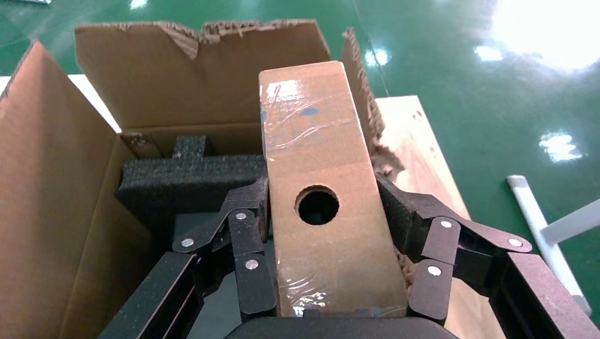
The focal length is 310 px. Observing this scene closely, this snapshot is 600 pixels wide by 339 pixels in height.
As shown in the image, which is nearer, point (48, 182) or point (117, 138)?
point (48, 182)

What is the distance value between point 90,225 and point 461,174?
1.127 m

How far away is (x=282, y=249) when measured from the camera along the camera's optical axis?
12.9cm

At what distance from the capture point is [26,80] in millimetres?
277

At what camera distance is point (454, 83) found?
4.293 ft

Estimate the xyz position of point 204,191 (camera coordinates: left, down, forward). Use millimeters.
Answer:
(130, 25, 410)

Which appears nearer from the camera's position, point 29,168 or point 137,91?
point 29,168

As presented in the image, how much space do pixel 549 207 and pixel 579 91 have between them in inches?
25.27

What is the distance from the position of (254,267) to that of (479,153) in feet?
4.184

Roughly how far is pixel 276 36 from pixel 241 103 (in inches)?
4.30

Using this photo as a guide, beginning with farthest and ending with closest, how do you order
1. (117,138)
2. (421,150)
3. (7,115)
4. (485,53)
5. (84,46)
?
(485,53)
(421,150)
(117,138)
(84,46)
(7,115)

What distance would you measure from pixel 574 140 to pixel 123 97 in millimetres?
1547

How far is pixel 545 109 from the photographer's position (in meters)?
1.274

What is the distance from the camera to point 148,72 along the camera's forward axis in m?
0.350

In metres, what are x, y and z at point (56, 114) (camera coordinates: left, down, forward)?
(0.248, -0.060, 0.308)

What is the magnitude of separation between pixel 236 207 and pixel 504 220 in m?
1.180

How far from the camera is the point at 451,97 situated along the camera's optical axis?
127.6 centimetres

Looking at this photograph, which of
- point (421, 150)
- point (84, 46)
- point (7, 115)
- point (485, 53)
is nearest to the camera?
point (7, 115)

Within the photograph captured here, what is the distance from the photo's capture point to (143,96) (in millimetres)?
379

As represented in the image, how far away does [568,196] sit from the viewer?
109.3 centimetres

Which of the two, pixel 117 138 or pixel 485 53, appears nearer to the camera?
pixel 117 138

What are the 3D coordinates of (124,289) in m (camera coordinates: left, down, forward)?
(0.232, 0.153, 0.400)

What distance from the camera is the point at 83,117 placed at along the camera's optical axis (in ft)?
1.148
